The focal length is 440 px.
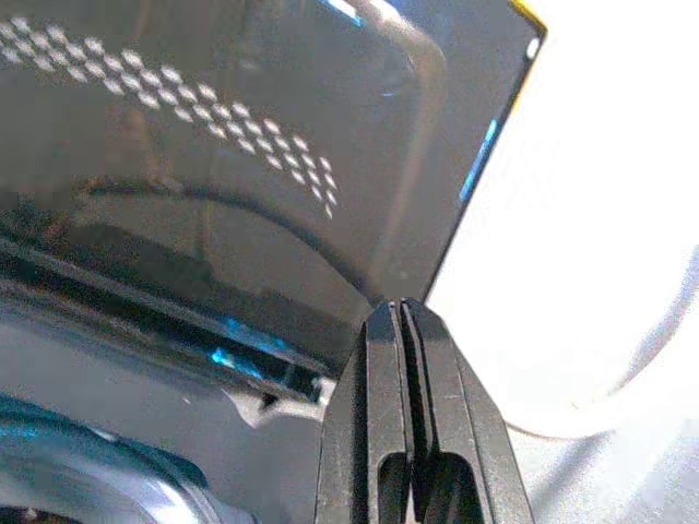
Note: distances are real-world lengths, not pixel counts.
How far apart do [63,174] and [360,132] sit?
0.618ft

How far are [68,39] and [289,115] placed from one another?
0.132 metres

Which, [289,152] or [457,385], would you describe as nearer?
[457,385]

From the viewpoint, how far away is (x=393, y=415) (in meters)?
0.074

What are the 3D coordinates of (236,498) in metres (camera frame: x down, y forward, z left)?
(0.151, 0.274, 0.070)

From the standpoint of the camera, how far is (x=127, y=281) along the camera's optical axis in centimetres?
29.1

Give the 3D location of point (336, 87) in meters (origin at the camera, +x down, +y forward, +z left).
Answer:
(-0.097, 0.253, 0.007)

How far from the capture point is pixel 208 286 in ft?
0.940

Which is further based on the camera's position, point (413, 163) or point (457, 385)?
point (413, 163)

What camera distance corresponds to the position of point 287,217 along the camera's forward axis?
0.272 meters

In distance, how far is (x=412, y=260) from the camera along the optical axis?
268mm

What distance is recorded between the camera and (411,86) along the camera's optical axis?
0.824 feet

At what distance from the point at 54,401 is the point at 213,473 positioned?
118 mm

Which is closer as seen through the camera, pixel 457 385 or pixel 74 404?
pixel 457 385

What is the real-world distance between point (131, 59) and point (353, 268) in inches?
6.96

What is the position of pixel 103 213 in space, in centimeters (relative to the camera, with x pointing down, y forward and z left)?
(-2.8, 28.3, 15.8)

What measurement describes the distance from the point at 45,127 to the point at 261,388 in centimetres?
20.7

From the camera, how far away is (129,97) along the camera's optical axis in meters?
0.261

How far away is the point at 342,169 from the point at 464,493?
0.215 metres

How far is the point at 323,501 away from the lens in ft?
0.209

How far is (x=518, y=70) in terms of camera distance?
9.88 inches
